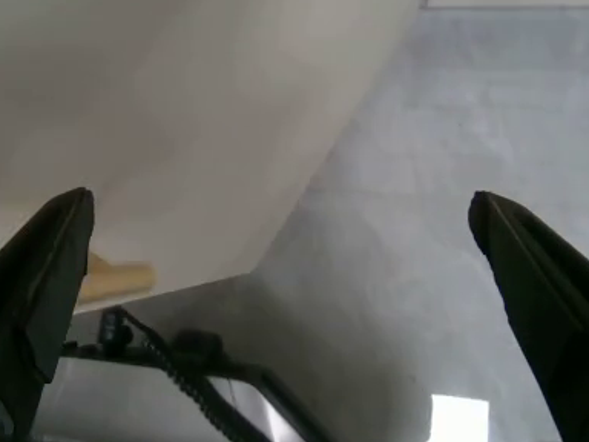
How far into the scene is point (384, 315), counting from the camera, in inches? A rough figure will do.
about 29in
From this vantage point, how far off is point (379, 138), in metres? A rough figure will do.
about 0.75m
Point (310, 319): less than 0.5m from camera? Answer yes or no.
no
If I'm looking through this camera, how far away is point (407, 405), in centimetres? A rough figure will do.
about 73cm
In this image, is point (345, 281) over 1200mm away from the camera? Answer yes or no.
no
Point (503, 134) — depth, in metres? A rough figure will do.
about 0.73m
